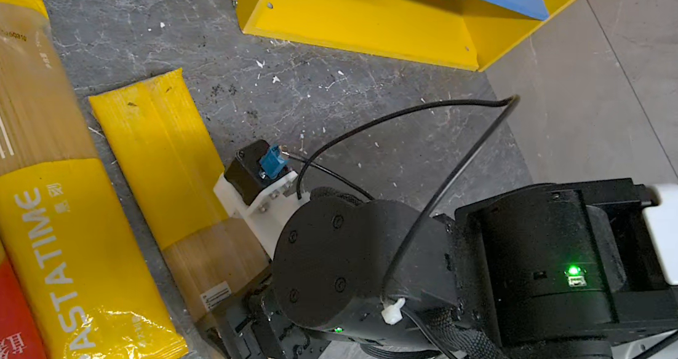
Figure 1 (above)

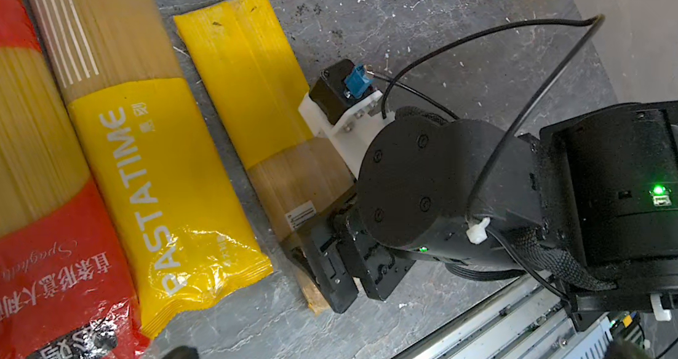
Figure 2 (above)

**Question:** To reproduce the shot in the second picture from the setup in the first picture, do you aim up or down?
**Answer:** down

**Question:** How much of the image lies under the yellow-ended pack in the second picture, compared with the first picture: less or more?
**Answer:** more

